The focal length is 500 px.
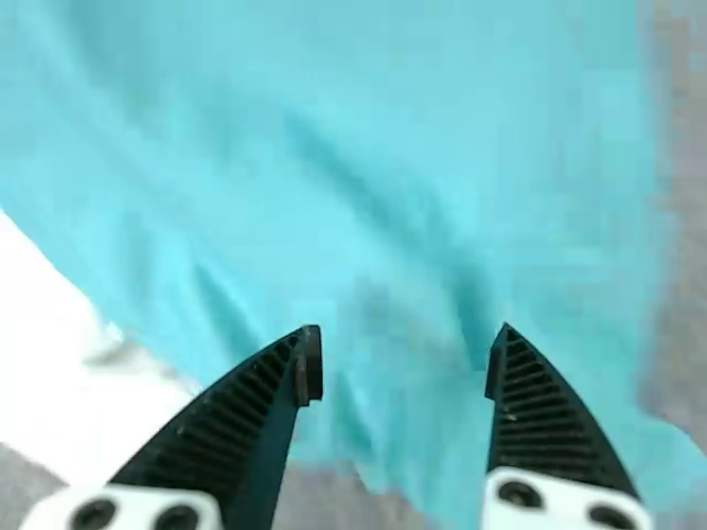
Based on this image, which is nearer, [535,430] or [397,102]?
[535,430]

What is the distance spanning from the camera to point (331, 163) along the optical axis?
0.569ft

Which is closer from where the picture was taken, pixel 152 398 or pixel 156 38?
pixel 156 38

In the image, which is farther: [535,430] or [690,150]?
[690,150]

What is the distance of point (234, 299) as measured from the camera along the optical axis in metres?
0.181

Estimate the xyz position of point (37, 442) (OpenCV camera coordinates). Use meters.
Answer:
(-0.117, 0.071, 0.195)

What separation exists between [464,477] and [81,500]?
0.172 metres

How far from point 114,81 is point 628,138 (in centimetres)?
17.5

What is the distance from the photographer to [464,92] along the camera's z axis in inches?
6.73

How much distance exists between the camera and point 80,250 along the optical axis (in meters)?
0.175

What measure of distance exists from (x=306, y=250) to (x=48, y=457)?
0.131 metres

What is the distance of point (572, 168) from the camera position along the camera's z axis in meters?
0.179

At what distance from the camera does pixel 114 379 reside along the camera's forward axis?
188 millimetres

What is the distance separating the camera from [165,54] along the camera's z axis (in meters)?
0.161

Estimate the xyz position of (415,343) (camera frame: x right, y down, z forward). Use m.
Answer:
(0.028, 0.032, 0.191)

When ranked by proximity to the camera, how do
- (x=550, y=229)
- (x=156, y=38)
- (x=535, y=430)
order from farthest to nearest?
(x=550, y=229) → (x=156, y=38) → (x=535, y=430)

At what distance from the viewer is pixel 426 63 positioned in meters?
0.168

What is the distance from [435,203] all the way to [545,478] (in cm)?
11.5

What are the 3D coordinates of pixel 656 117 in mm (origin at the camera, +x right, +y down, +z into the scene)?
(111, -50, 177)

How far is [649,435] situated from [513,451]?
0.163 metres

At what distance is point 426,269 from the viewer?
0.184 m

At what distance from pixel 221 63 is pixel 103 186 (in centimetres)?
5.8

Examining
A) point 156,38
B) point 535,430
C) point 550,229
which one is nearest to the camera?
point 535,430
